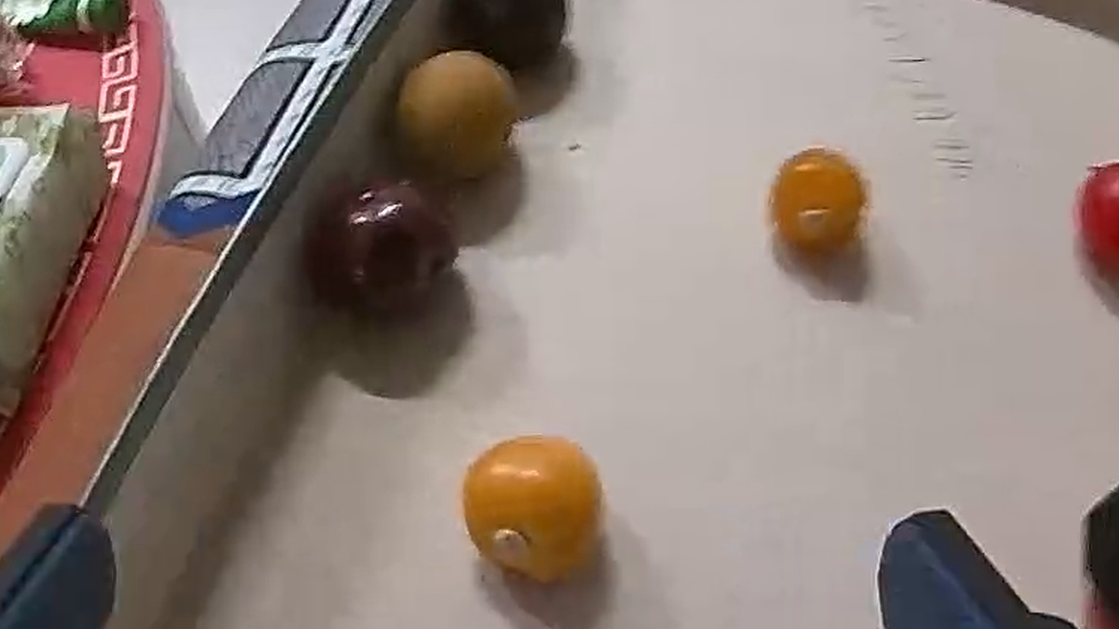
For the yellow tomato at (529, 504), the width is 0.9 inches.
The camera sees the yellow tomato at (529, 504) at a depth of 5.3 inches.
